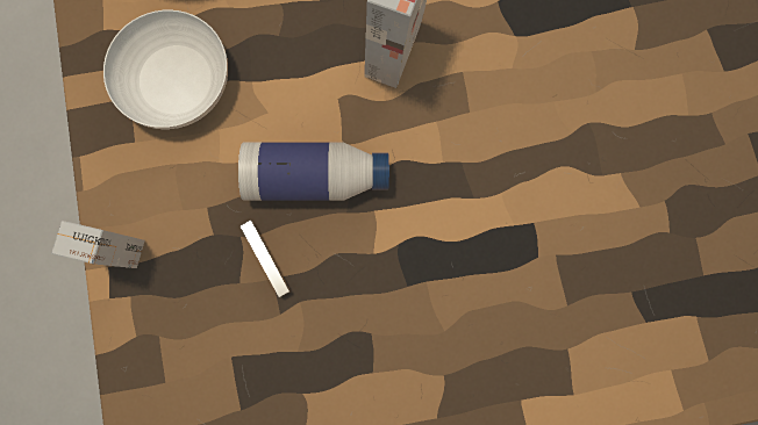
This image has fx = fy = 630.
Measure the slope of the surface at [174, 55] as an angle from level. 0 deg
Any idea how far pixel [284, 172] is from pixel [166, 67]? 15.4 centimeters
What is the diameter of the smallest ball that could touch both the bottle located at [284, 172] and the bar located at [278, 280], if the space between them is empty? 1.7 centimeters
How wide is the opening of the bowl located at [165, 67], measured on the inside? 9.9 centimeters
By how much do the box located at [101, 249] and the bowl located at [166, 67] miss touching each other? 8.9 centimeters
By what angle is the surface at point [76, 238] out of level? 0 deg
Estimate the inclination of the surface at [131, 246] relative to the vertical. 0 deg
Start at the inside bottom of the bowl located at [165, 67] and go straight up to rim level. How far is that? 2.9 centimeters
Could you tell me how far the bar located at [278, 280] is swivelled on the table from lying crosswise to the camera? 60 deg
